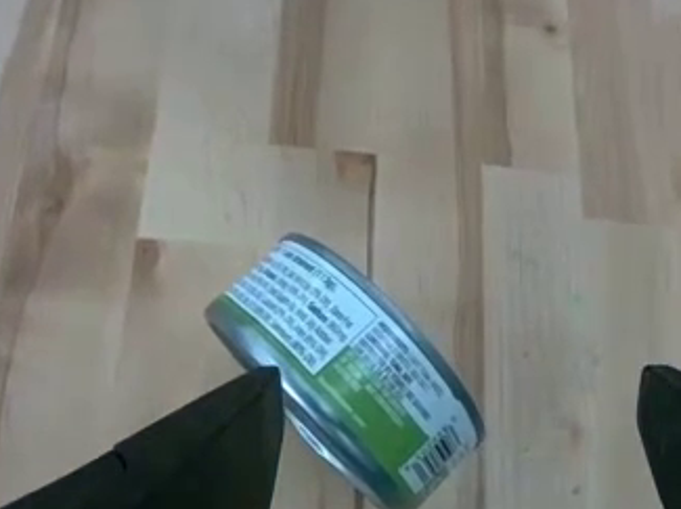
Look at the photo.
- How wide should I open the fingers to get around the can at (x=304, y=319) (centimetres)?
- Roughly 3.8 centimeters
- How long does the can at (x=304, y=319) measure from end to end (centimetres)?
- Roughly 7.6 centimeters
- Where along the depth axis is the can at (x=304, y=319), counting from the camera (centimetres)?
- Roughly 16.8 centimeters
